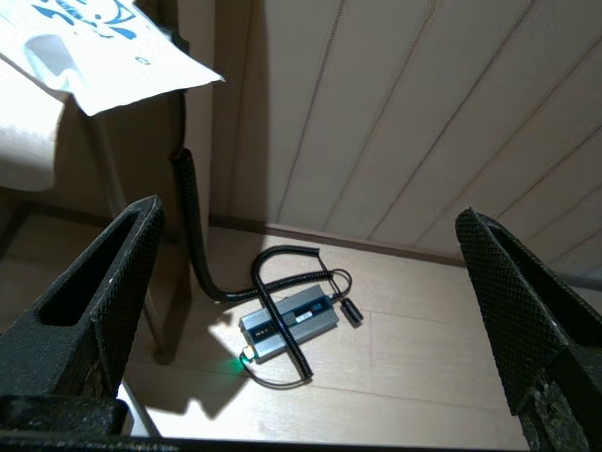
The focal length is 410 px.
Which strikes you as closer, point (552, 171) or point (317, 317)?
point (552, 171)

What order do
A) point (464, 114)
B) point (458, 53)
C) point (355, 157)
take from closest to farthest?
1. point (458, 53)
2. point (464, 114)
3. point (355, 157)

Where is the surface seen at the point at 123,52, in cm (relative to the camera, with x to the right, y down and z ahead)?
(-12.3, -12.0, 27.2)

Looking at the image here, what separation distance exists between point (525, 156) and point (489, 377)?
1.729 feet

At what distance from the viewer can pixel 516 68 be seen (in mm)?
596

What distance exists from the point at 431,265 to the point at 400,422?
1.304 ft

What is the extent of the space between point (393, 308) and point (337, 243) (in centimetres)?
21.8

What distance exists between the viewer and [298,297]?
0.978 metres

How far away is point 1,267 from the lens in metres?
0.938

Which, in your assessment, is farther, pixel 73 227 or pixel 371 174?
pixel 73 227

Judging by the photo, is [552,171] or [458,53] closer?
[458,53]

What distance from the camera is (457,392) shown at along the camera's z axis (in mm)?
937

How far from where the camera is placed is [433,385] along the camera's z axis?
0.937 metres

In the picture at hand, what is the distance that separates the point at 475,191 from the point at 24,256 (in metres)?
1.059

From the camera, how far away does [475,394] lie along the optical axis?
37.00 inches

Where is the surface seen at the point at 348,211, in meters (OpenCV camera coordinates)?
(0.113, -0.035, 0.970)

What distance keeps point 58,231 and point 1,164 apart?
2.816 ft

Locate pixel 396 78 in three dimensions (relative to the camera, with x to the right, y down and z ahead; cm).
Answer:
(14.6, -22.6, 62.6)

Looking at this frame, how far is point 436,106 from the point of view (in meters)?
0.668

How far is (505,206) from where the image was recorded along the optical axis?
2.948ft

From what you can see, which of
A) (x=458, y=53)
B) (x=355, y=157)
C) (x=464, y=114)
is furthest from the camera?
(x=355, y=157)

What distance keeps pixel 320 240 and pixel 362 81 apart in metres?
0.515

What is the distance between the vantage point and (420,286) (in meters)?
1.051
